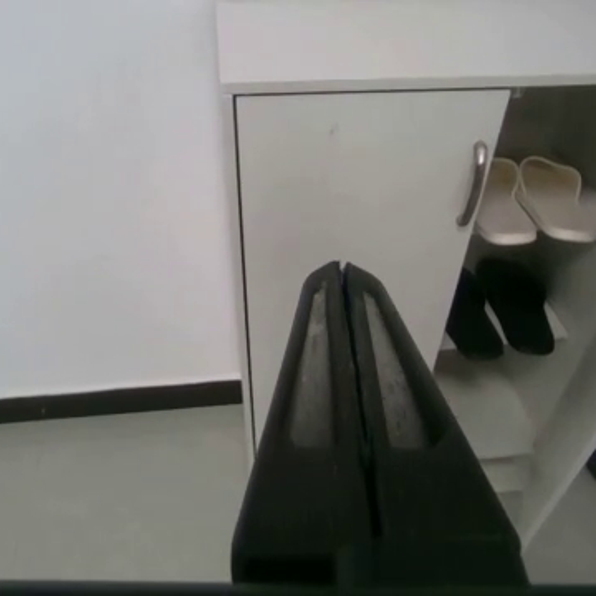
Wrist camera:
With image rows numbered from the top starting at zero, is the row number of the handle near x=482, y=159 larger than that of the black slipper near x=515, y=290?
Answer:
no
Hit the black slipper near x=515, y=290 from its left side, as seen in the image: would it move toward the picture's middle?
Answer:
no
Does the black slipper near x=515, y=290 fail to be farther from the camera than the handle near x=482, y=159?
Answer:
no
